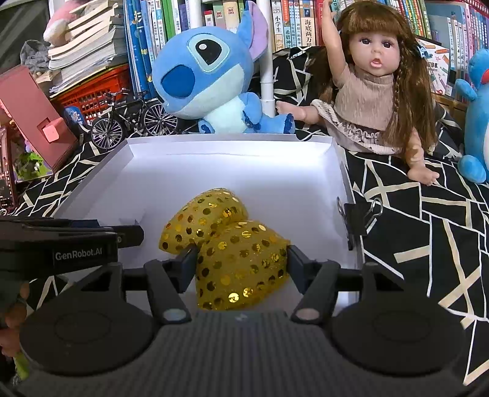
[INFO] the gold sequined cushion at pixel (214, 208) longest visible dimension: 7.9 centimeters
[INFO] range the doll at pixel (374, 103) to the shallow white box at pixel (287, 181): 16.5 centimeters
